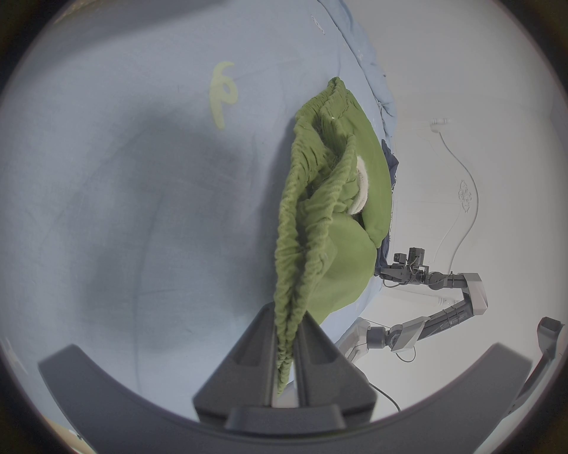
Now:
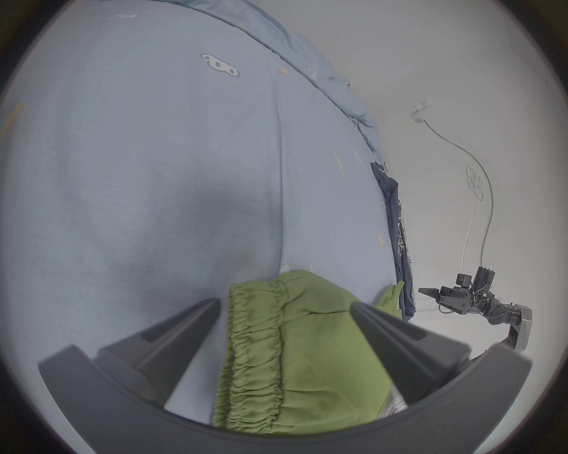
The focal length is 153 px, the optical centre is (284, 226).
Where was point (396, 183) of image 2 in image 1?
[397, 162]
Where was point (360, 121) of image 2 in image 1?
[384, 108]
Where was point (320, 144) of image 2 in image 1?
[354, 92]
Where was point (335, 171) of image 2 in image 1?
hidden
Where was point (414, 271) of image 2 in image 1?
[391, 251]
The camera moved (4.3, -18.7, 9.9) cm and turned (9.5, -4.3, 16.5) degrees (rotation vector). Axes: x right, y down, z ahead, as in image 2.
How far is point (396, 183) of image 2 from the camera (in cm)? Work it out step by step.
Same point in image 1: (397, 162)
Lens distortion: too large to triangulate
Depth ≈ 52.4 cm
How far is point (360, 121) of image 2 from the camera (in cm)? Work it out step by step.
Same point in image 1: (384, 108)
Lens distortion: too large to triangulate
Depth ≈ 61.1 cm
